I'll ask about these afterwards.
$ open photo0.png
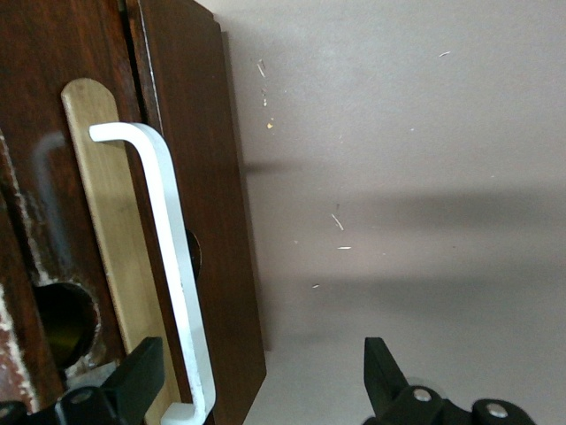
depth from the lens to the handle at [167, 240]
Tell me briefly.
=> Close to 0.156 metres.
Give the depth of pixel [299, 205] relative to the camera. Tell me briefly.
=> Somewhere near 0.302 metres.
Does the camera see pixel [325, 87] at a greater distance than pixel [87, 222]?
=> yes
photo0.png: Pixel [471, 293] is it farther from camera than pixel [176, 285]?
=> yes
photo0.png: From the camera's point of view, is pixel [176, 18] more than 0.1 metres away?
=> yes
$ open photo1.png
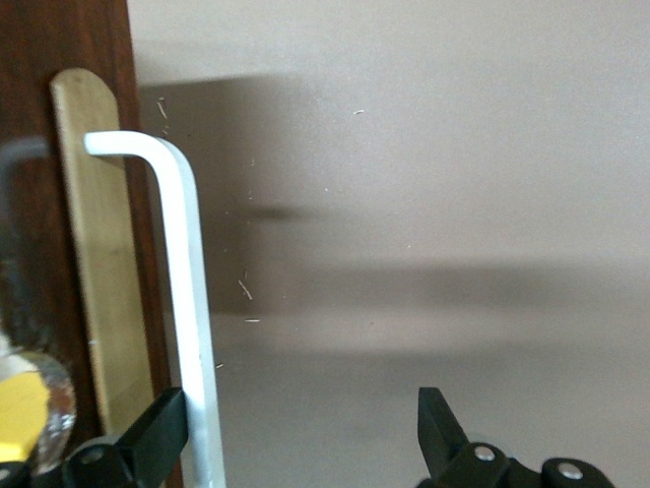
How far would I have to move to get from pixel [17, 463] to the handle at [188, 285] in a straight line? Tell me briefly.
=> Around 0.064 metres.
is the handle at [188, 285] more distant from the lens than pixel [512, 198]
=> no
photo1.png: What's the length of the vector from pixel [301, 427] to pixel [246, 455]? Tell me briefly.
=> ~0.054 metres
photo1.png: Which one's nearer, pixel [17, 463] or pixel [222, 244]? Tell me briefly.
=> Pixel [17, 463] is in front.
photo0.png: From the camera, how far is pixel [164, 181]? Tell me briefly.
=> It's about 0.152 metres away.
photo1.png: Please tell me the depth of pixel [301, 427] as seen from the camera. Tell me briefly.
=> Somewhere near 0.307 metres.
